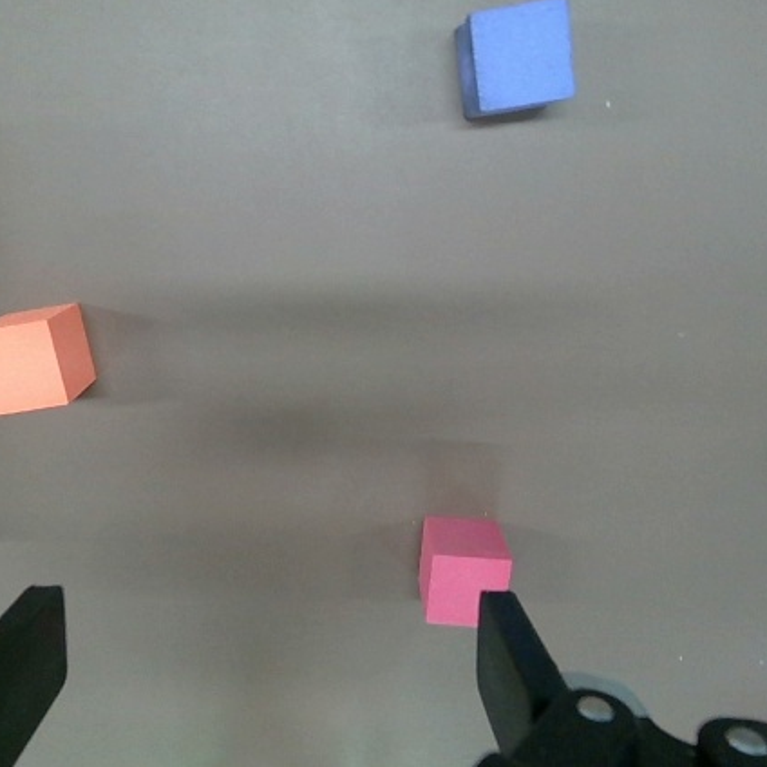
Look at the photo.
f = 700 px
Prompt: Please report the left/right offset of the small sky-blue matte cube from the gripper.
(1) 5.1 inches to the right
(2) 5.1 inches to the left
Response: (1) 5.1 inches to the right

Prompt: vertical offset, wrist-cam image, gripper line to the small sky-blue matte cube
(1) 8.1 inches up
(2) 8.1 inches down
Response: (1) 8.1 inches up

Prompt: Please give the three-axis offset from the jaws to the block at (29, 355).
(1) 7.4 inches to the left, then 0.9 inches up, then 12.6 inches forward
(2) 7.4 inches to the right, then 0.9 inches down, then 12.6 inches forward
(3) 7.4 inches to the left, then 0.9 inches down, then 12.6 inches forward
(4) 7.4 inches to the right, then 0.9 inches up, then 12.6 inches forward
Response: (1) 7.4 inches to the left, then 0.9 inches up, then 12.6 inches forward

Prompt: How far forward of the tool tip is the small sky-blue matte cube, along the tool axis?
(1) 11.1 inches
(2) 42.1 inches
(3) 27.0 inches
(4) 17.3 inches
Response: (1) 11.1 inches

